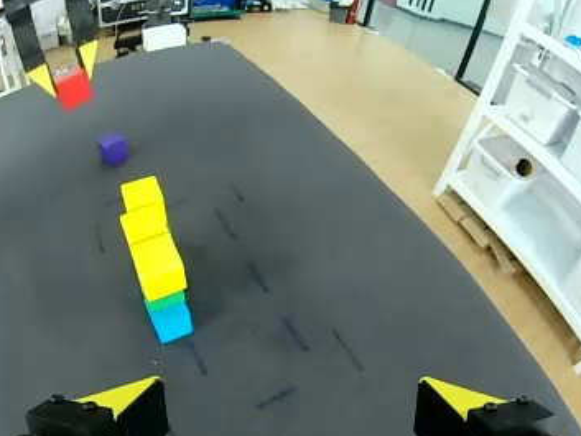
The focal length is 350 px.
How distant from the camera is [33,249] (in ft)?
1.008

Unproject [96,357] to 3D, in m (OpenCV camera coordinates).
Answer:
(-0.166, 0.112, 0.243)

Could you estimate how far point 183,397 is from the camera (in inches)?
9.26

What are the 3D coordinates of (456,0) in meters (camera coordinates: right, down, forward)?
(1.512, -2.123, 2.552)

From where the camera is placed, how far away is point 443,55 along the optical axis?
2999mm

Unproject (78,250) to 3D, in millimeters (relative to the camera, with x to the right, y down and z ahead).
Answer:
(-222, 28, 315)

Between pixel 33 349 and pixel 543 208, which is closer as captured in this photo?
pixel 33 349

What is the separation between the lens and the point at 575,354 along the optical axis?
1.073 m

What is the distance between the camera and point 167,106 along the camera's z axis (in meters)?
0.524

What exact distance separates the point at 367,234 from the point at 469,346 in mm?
164

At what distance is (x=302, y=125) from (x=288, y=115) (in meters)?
0.033

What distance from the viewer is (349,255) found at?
35.6 cm

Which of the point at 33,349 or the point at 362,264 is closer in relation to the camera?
the point at 33,349

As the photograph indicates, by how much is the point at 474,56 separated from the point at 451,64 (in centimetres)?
29.1

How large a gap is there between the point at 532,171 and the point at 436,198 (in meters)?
0.556

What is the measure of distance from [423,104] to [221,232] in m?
2.439

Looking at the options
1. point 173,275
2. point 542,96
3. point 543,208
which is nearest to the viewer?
point 173,275

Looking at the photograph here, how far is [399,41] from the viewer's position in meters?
3.356

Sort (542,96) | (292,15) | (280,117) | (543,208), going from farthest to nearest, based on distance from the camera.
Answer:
(292,15) → (543,208) → (542,96) → (280,117)

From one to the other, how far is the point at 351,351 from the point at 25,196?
432 mm

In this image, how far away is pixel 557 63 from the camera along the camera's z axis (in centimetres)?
118.5

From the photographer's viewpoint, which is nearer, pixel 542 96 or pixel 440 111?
pixel 542 96

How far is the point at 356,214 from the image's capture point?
399mm
